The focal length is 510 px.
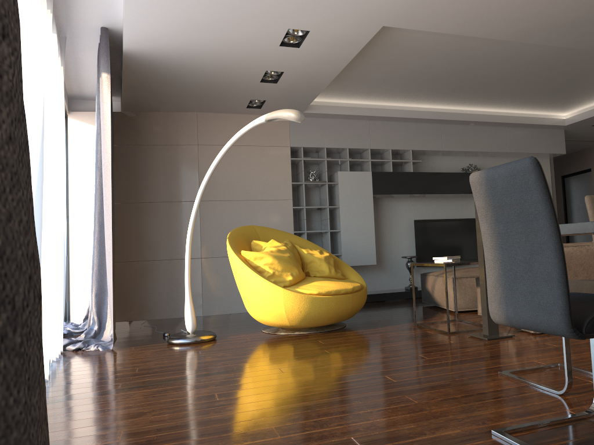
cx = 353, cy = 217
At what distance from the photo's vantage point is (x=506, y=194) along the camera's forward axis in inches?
67.1

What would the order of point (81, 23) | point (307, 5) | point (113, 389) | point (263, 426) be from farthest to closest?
point (81, 23)
point (307, 5)
point (113, 389)
point (263, 426)

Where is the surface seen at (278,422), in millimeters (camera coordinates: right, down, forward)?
(-310, 854, 2121)

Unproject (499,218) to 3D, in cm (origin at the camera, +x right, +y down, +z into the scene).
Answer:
(51, 0, 177)

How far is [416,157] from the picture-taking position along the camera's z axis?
7736 mm

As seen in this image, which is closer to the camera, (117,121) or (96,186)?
(96,186)

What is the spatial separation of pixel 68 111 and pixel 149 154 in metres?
1.07

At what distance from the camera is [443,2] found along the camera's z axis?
378 cm

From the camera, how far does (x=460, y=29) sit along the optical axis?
426cm

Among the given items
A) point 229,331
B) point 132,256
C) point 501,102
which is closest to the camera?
point 229,331

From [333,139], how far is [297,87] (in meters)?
1.44

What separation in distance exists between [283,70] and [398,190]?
273 cm

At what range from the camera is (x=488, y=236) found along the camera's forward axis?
185cm

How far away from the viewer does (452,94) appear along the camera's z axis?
264 inches

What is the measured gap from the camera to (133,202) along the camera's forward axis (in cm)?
608

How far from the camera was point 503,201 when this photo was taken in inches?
68.1

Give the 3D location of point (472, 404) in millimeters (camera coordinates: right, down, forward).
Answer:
(522, 821, 2235)

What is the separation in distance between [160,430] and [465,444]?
123 centimetres

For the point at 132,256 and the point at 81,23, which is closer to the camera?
the point at 81,23

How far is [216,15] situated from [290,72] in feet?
4.32

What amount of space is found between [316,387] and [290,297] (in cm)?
153

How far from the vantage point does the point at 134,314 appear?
5.99m

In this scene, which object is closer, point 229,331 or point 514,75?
point 229,331
